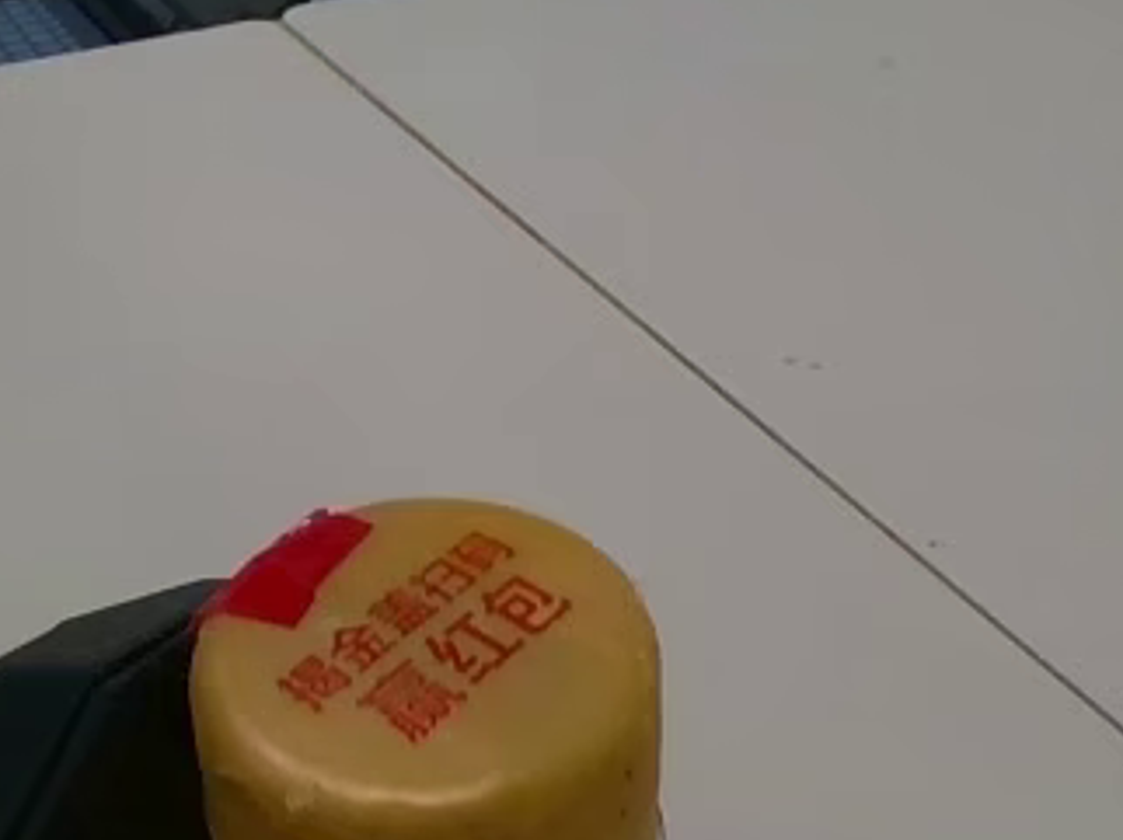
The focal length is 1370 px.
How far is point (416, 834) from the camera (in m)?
0.075
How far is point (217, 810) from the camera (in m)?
0.079
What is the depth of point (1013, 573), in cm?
33.3
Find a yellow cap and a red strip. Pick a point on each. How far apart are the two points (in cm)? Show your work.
Yellow cap: at (427, 681), depth ≈ 7.9 cm
Red strip: at (280, 580), depth ≈ 8.2 cm
Gap across the image ≈ 1.1 cm
Depth gap = 8.2 − 7.9 = 0.3 cm
Total distance = √(gap across the image² + depth gap²) = √(1.1² + 0.3²) = 1.1 cm
